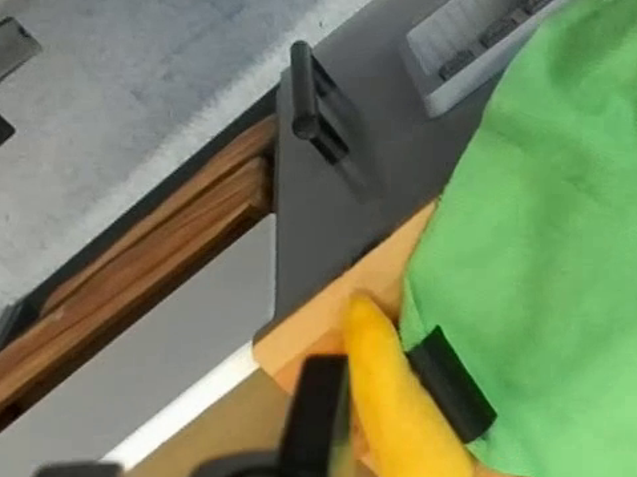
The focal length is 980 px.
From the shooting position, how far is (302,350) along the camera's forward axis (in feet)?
1.463

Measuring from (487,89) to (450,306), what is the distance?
12.9cm

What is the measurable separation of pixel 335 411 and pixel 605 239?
0.291 m

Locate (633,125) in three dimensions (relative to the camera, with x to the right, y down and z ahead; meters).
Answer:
(0.127, -0.046, 0.383)

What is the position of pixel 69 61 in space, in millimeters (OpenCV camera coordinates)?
(-234, -168, 987)

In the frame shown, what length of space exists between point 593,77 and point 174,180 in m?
0.636

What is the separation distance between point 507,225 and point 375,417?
9.9cm

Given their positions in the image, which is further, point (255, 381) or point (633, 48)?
point (255, 381)

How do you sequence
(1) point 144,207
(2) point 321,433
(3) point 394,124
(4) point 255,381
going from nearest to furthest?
(2) point 321,433
(4) point 255,381
(3) point 394,124
(1) point 144,207

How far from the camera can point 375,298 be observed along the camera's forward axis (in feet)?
1.424

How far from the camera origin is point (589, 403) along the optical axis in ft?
1.398

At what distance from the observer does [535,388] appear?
0.427 metres

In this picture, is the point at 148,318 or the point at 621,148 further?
the point at 148,318

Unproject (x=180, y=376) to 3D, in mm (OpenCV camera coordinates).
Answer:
(-67, 68, 491)

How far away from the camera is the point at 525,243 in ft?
1.337

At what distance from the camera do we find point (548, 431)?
43.3 centimetres

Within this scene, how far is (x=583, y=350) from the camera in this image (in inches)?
16.45

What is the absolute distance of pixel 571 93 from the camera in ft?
1.264

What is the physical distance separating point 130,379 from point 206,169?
0.395 meters

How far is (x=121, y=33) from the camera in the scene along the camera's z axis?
38.26 inches

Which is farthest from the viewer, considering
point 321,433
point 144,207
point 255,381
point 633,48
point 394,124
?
point 144,207

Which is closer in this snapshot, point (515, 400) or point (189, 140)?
point (515, 400)

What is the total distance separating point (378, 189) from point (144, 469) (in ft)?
0.579
